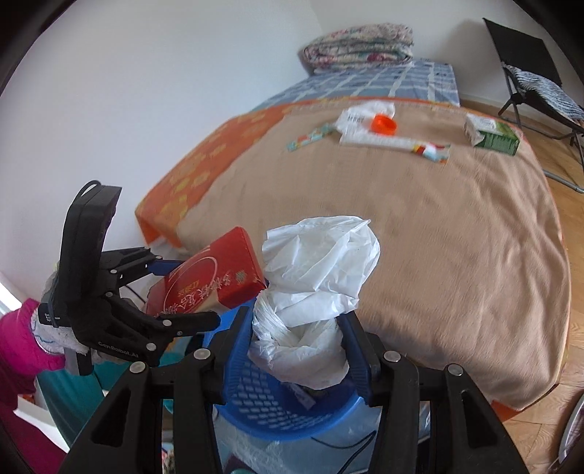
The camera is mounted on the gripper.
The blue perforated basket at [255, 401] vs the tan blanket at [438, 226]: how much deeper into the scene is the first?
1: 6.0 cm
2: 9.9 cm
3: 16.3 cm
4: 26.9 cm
2
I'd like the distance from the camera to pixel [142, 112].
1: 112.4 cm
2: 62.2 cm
2
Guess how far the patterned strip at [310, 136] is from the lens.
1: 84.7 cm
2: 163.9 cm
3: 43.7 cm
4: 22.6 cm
3
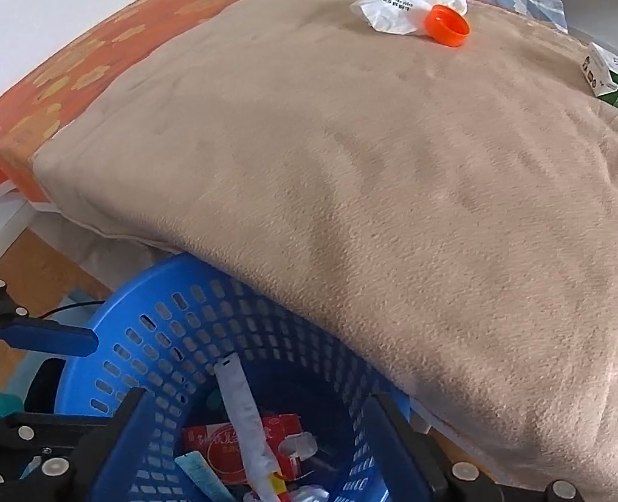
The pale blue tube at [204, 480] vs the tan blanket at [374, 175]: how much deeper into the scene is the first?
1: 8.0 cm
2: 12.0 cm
2
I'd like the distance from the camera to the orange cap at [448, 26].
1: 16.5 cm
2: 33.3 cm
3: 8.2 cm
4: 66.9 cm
2
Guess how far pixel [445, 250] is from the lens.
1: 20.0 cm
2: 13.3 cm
1
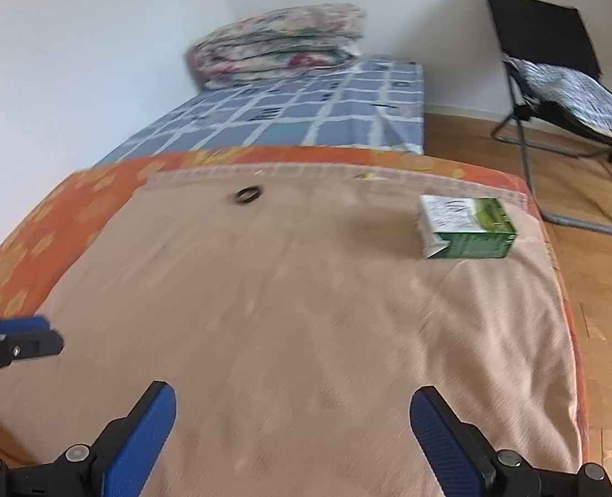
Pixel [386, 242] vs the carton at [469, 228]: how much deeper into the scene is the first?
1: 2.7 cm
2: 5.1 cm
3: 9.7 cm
2
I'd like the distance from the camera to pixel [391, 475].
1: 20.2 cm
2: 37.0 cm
1
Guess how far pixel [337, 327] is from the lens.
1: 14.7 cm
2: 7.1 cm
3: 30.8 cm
3
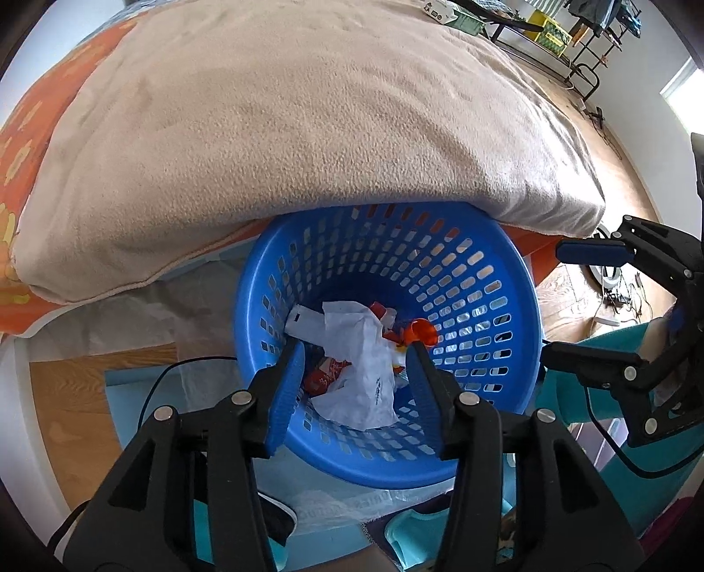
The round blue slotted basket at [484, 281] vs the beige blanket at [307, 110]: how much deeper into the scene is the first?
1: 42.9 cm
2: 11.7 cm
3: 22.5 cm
2
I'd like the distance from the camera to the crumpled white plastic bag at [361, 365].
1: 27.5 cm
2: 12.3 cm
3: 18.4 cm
1
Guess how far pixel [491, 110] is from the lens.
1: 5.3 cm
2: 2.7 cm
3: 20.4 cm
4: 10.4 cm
3
